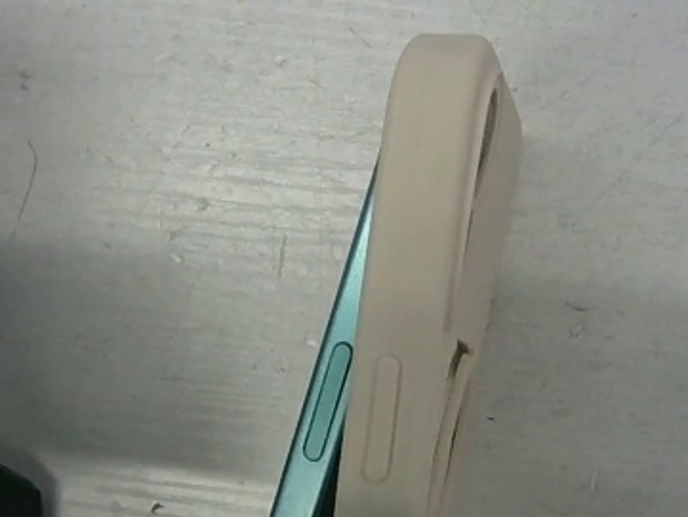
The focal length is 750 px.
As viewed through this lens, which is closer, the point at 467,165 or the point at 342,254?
the point at 467,165

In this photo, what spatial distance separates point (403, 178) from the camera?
0.087 metres

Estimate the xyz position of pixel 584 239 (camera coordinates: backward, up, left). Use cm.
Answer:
(-15.8, 0.4, -5.1)

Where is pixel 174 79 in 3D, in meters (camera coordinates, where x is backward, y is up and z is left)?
(-0.164, 0.038, 0.036)

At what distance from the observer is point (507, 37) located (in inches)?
6.03

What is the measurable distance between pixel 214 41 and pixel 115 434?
9.5 cm

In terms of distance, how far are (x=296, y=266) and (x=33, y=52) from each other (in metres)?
0.072

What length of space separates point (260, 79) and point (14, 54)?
5.4 cm

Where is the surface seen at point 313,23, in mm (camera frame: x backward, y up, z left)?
(-158, 47, 6)

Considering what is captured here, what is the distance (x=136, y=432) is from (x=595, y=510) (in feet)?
0.366

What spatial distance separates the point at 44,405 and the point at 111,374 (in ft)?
0.066

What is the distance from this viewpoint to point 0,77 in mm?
169

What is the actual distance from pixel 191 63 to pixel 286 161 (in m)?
0.028

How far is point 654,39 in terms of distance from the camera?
0.150m

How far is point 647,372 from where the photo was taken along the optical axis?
6.37 inches

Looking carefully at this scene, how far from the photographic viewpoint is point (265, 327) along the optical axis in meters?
0.172

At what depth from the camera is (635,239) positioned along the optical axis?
0.515 feet

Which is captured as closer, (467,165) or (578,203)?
(467,165)

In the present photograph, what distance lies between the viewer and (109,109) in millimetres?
167

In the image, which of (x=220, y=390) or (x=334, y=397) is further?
(x=220, y=390)

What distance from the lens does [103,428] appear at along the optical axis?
7.16 inches
